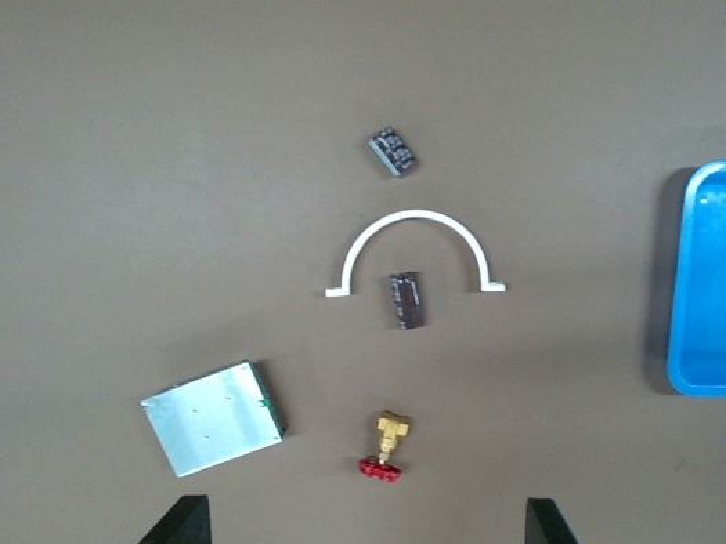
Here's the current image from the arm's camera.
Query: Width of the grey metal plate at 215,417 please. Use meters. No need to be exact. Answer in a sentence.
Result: Edge to edge, the grey metal plate at 215,417 spans 0.13 meters.
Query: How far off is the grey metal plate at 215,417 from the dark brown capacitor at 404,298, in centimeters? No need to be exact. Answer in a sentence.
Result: Between the dark brown capacitor at 404,298 and the grey metal plate at 215,417, the distance is 25 centimeters.
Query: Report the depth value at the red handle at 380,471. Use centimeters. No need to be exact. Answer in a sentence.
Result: The red handle at 380,471 appears at a camera distance of 62 centimeters.
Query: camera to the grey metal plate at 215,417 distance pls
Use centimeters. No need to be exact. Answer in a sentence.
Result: Along the camera's viewing axis, the grey metal plate at 215,417 is 60 centimeters out.
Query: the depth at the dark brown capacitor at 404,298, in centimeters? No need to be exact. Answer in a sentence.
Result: The estimated depth of the dark brown capacitor at 404,298 from the camera is 60 centimeters.
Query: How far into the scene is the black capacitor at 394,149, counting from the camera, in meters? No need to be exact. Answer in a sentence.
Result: From the viewpoint of this photo, the black capacitor at 394,149 is 0.57 meters away.
